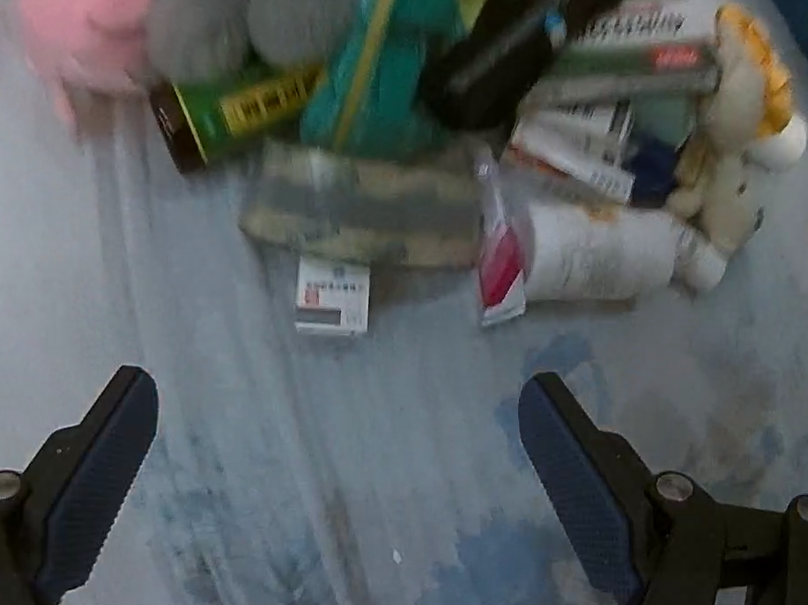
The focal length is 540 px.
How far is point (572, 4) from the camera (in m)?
0.231
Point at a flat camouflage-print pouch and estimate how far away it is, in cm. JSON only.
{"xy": [361, 199], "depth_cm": 21.5}
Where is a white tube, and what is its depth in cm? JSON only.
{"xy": [608, 243], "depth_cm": 22.2}
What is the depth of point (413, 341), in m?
0.248
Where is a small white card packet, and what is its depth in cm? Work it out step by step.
Position in the image: (332, 295)
Edges: (329, 335), (335, 262)
Size in pixels = √((335 - 329)² + (335 - 262)²) = 73 px
Real size ≈ 3.1 cm
Distance = focal length × real size / size in pixels = 540 × 3.1 / 73 = 22.9 cm
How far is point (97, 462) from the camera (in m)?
0.082
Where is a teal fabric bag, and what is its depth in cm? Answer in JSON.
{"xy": [388, 14], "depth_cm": 20.2}
